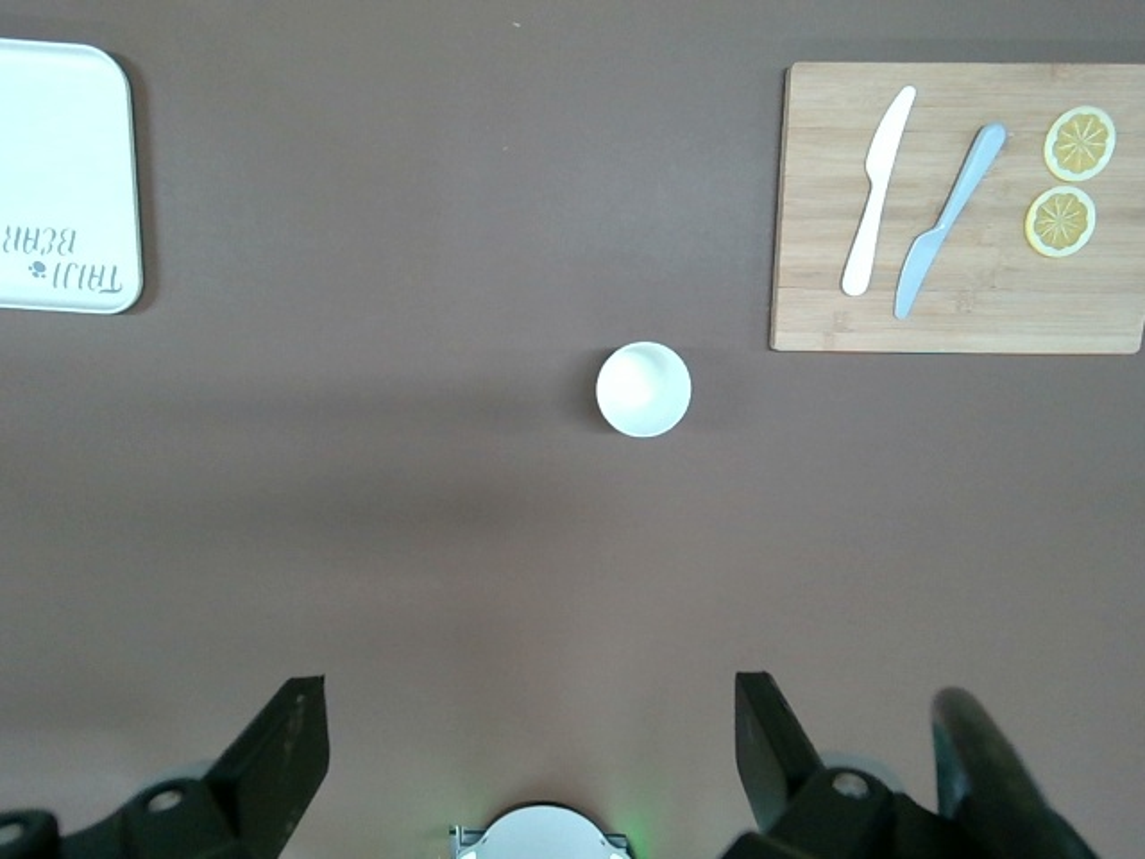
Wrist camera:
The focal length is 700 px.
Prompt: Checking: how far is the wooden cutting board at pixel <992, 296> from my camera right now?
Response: 61.2 centimetres

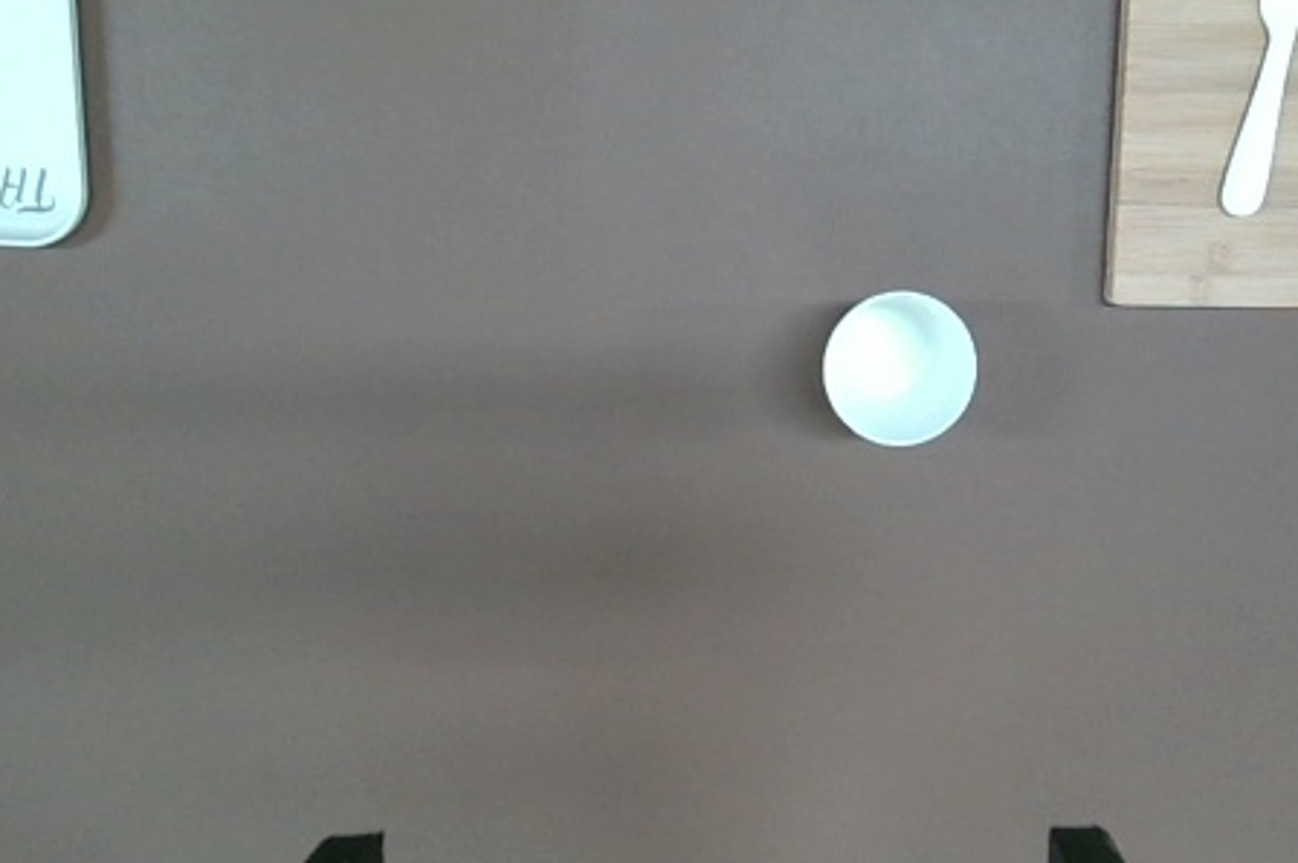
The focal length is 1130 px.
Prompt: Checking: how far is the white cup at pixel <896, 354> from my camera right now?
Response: 61.5 centimetres

